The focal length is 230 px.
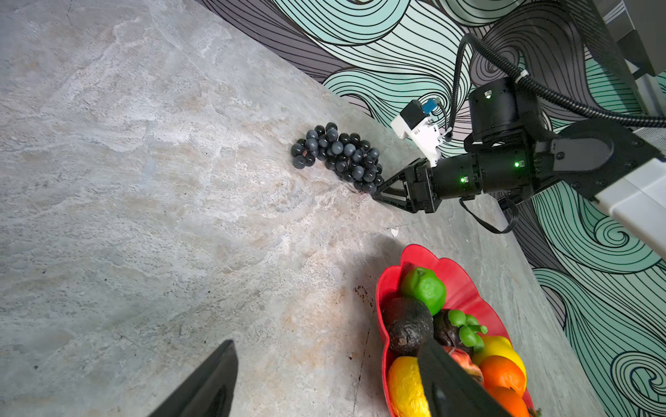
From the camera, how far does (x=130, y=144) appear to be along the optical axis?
0.751 feet

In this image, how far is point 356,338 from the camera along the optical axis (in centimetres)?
26.0

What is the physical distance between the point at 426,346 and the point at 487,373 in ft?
0.752

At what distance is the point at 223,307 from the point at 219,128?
20.6 cm

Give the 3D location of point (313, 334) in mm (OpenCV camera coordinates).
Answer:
(-15, 113, 236)

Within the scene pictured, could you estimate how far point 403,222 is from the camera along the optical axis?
425 millimetres

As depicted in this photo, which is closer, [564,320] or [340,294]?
[340,294]

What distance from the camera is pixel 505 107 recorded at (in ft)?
0.929

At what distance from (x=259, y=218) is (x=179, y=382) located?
5.91 inches

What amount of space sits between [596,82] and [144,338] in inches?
36.22

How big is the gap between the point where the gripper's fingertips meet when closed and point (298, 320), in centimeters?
15.2

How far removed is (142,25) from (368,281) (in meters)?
0.439

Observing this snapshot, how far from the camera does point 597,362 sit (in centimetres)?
56.9

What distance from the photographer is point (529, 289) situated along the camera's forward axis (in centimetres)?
58.9

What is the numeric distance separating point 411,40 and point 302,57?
0.229 m

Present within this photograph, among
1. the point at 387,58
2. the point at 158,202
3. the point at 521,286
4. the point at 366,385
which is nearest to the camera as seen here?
the point at 158,202

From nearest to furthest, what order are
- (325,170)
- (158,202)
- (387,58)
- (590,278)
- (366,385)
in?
(158,202)
(366,385)
(325,170)
(387,58)
(590,278)

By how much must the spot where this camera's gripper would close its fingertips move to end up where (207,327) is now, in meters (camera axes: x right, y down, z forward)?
(-0.098, 0.035, 0.097)

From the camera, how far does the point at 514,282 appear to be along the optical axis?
563mm

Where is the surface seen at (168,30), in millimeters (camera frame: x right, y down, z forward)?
(-229, -247, 335)

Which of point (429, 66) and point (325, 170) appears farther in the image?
point (429, 66)

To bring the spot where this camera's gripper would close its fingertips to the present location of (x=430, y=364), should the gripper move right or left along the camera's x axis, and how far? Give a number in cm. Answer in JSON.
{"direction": "right", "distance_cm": 3.8}

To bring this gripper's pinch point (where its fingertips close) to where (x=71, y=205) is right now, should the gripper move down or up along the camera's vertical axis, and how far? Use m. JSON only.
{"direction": "up", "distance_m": 0.058}

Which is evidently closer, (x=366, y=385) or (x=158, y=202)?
(x=158, y=202)

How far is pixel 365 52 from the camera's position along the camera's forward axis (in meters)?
0.499

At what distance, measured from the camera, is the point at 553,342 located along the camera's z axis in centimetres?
52.4

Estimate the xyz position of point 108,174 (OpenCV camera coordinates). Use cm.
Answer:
(-19.4, -3.3, 20.6)
